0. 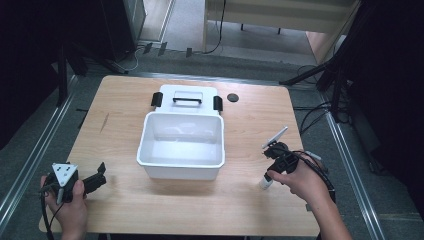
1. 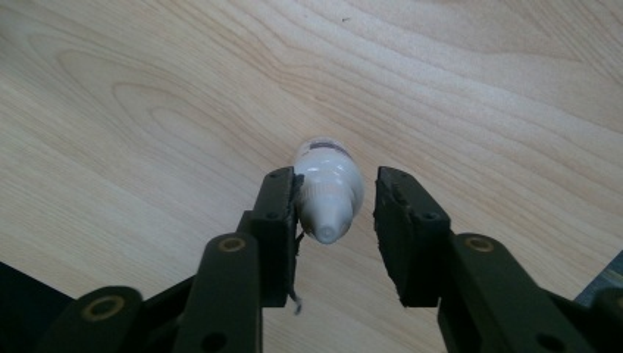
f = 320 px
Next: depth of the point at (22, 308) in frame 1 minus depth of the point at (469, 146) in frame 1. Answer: By about 1.6 in.
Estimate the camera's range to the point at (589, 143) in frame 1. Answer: It's roughly 6.3 in from the lens.
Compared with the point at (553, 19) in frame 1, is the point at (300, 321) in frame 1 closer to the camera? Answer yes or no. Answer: no
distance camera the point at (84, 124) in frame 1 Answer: It's 6.5 in away.
